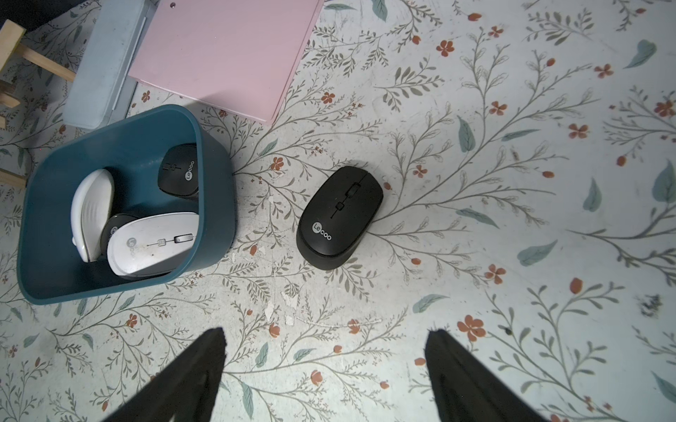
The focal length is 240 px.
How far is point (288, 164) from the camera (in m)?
0.269
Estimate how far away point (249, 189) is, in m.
0.276
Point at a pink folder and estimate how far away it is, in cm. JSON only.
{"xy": [219, 53], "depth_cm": 31.2}
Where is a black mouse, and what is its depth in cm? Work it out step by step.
Pixel: (341, 210)
Opposite edges: (309, 263), (364, 170)
Size in the image = √((364 − 309)² + (263 − 170)²) = 108 px
Actual size ≈ 9.7 cm
Depth = focal length × actual size ÷ size in the image = 240 × 9.7 ÷ 108 = 21.6 cm
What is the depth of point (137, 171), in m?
0.319
